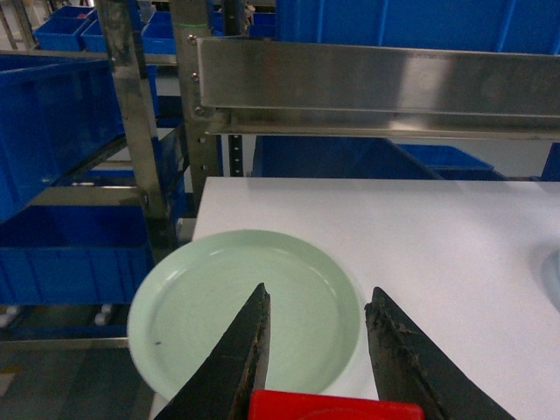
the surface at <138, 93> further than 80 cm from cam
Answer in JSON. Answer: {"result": false}
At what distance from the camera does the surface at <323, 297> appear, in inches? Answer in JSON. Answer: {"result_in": 12.4}
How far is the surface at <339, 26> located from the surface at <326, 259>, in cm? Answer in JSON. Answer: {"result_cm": 24.5}
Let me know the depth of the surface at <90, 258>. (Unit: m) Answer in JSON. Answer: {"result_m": 0.800}
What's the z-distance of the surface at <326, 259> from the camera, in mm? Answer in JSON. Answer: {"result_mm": 331}
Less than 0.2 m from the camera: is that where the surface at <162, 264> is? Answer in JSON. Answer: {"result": false}
